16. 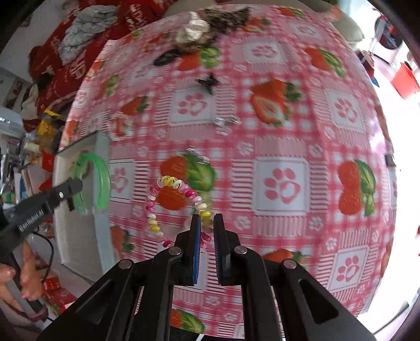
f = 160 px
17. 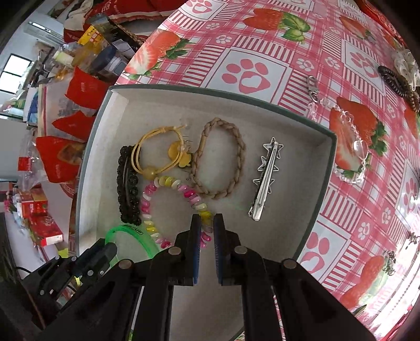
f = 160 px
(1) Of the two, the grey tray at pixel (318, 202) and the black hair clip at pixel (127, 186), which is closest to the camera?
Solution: The grey tray
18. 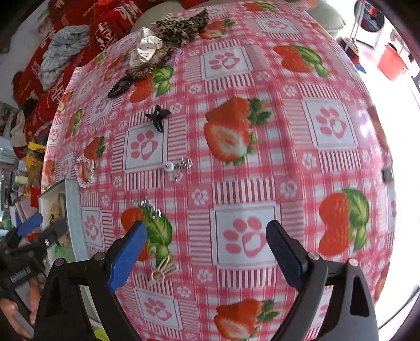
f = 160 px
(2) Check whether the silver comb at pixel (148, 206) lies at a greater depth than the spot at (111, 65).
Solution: No
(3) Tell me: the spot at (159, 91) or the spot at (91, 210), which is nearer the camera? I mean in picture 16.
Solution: The spot at (91, 210)
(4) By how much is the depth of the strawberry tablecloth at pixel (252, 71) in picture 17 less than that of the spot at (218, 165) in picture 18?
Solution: 0.05 meters
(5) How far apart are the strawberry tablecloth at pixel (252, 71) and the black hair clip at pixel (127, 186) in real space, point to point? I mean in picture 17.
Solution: ~0.17 meters
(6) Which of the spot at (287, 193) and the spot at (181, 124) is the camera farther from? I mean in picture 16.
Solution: The spot at (181, 124)
